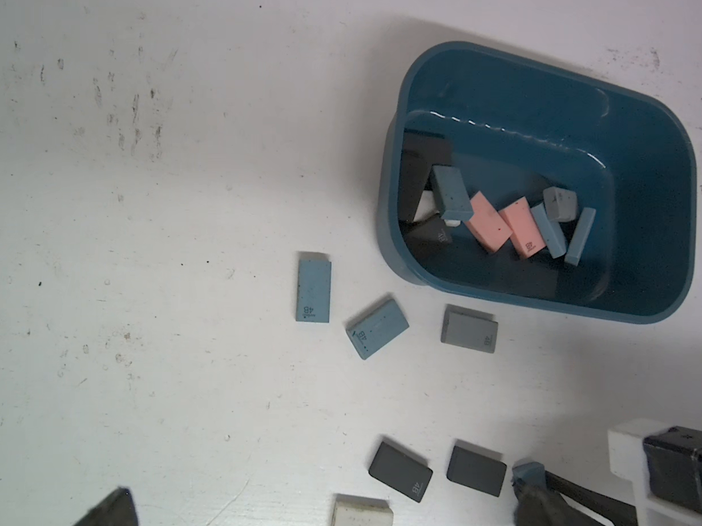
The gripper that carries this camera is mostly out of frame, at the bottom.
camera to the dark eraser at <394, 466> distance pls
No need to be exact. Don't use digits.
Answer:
Twelve inches
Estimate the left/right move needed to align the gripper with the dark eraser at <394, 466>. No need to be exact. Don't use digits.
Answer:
Two inches to the right
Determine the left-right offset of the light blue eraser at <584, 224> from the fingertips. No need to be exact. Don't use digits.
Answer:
Eight inches to the right
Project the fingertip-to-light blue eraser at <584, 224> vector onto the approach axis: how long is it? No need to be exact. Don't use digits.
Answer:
Ten inches
